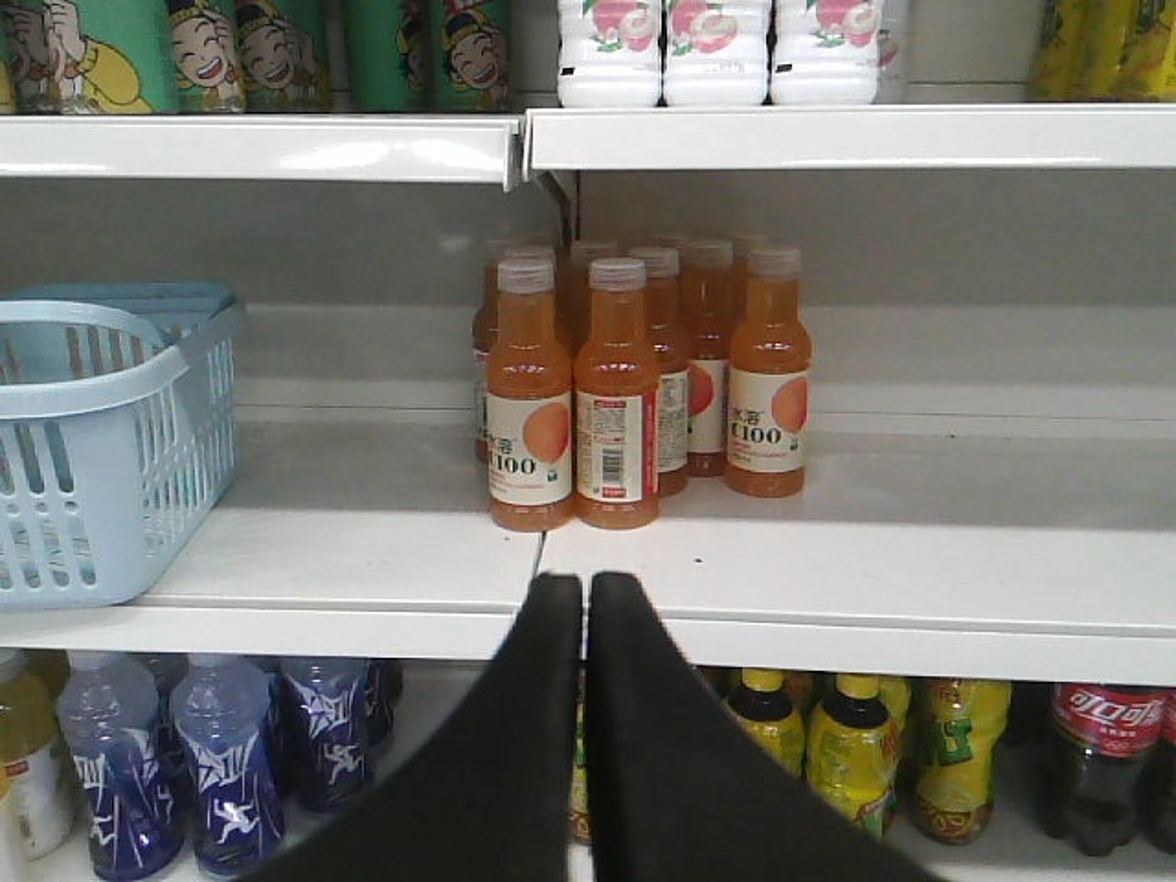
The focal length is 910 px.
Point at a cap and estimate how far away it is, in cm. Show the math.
Pixel: (614, 274)
Edges: (590, 274), (645, 274)
Span in the image = 645 − 590 = 55 px
Real span ≈ 3.8 cm
Distance from the camera = focal length × real span ÷ span in the image = 910 × 3.8 ÷ 55 = 62.9 cm
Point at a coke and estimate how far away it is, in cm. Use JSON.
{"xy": [1105, 726], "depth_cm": 71.6}
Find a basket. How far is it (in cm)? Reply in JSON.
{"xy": [103, 357], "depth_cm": 74.5}
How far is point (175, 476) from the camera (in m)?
0.62
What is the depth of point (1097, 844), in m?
0.75
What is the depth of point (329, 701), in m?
0.78
